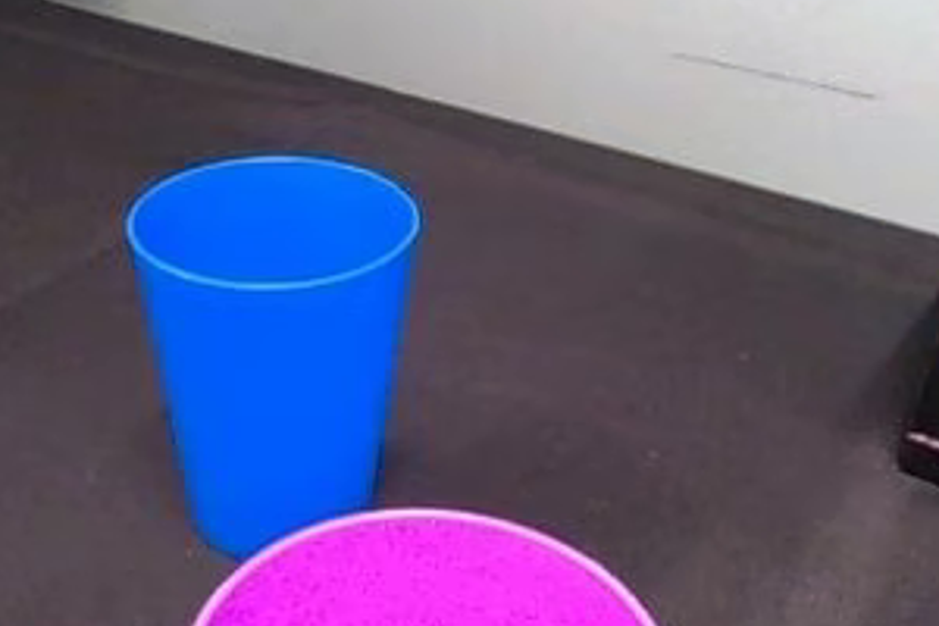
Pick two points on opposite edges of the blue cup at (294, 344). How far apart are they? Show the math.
True span ≈ 5.5 cm
Edges: (160, 372), (405, 321)
Span in the image = sqrt((405 - 160)^2 + (372 - 321)^2) = 250 px
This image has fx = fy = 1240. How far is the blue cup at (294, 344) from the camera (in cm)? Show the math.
Distance from the camera = focal length * true span / span in the image = 1240 * 5.5 / 250 = 27.3 cm
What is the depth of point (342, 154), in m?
0.497
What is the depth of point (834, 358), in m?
0.370
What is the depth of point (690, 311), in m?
0.393
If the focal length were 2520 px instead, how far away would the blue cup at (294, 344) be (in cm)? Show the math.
Distance from the camera = focal length * true span / span in the image = 2520 * 5.5 / 250 = 55.4 cm
